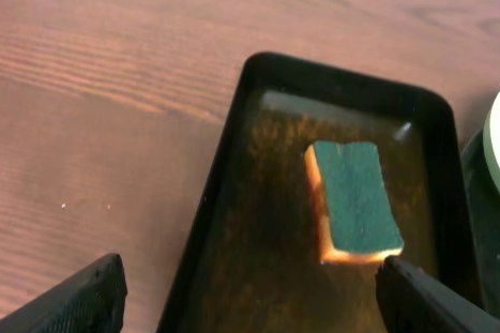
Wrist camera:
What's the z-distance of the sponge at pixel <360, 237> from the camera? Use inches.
Around 9.1 in.
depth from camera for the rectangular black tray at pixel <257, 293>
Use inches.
Around 9.1 in.
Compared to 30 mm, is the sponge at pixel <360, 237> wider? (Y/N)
Y.
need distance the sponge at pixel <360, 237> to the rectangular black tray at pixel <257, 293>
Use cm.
Around 7.8 cm.
